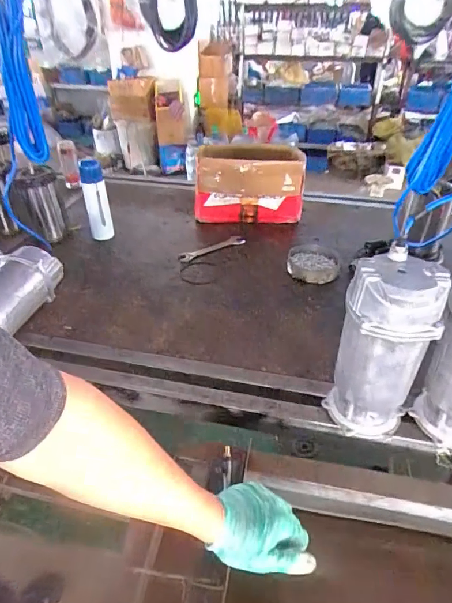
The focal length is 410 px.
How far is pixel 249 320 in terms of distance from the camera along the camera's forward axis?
3.263ft

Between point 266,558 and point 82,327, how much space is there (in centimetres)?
64.5

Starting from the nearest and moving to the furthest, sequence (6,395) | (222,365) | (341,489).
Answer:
(6,395) → (341,489) → (222,365)

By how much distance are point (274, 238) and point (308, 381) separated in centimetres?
73.3

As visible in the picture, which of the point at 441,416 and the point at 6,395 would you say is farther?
the point at 441,416

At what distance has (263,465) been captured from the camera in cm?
67.7

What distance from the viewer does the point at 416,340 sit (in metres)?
0.57

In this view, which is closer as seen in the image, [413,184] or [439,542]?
[439,542]

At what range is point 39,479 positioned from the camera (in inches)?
15.37

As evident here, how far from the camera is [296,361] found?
86.1 centimetres

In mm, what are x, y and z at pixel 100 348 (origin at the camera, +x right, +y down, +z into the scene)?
(-275, 103, 900)

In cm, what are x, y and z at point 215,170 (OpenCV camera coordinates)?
(-3.3, -42.4, 133.3)

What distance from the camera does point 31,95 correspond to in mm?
937

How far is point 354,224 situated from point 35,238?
47.05 inches

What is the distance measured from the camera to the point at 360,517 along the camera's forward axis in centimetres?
66.9

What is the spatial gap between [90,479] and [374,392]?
1.420 ft

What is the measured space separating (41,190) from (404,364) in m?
1.14

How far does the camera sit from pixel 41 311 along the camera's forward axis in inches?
38.21

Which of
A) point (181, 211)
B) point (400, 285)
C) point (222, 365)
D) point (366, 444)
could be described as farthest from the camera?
point (181, 211)

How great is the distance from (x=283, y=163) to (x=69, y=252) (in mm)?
739

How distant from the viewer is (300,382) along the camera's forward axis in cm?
81.4

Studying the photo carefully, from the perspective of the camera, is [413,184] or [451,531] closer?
[451,531]

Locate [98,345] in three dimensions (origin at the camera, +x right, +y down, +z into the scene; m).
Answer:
(-0.280, 0.096, 0.909)
